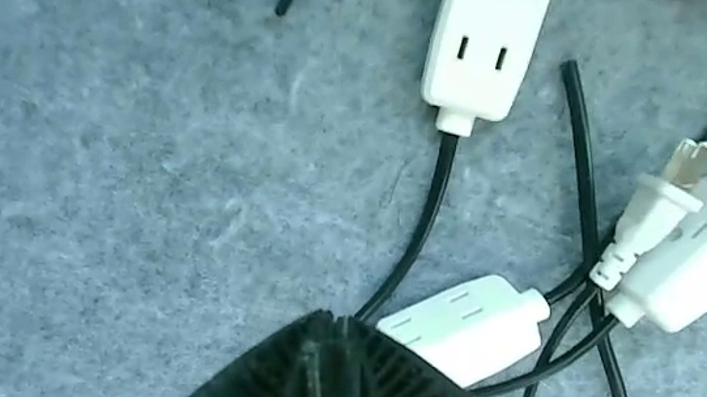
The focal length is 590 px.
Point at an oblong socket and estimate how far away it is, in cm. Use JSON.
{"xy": [463, 325], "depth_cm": 20.8}
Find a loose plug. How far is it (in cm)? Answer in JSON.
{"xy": [639, 233], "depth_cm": 20.7}
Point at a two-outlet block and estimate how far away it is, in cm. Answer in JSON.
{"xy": [489, 25], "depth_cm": 19.1}
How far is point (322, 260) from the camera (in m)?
0.208
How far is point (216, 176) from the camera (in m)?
0.201
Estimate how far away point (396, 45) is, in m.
0.195
